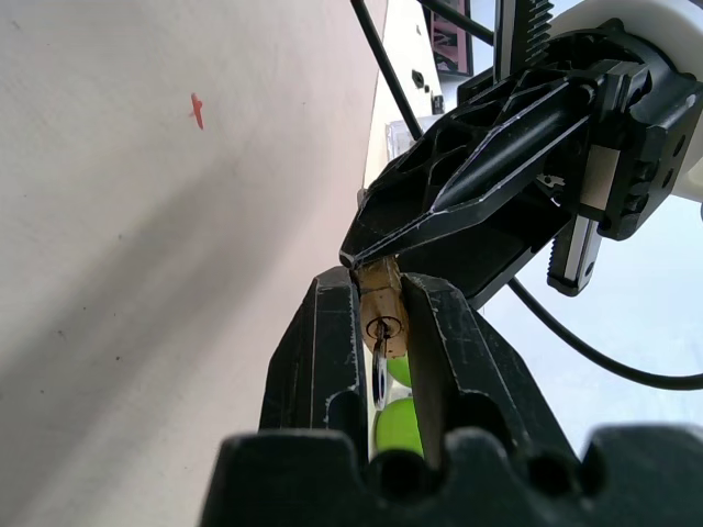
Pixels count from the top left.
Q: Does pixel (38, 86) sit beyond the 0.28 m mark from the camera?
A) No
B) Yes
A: A
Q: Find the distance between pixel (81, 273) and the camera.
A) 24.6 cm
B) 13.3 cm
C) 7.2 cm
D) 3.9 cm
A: B
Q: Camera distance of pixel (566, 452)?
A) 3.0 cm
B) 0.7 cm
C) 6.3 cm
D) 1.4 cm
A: C
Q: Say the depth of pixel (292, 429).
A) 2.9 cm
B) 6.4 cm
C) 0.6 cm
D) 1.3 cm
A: B
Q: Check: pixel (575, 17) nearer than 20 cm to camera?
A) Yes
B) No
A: A
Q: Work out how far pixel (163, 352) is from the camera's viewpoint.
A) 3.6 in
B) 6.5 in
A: B
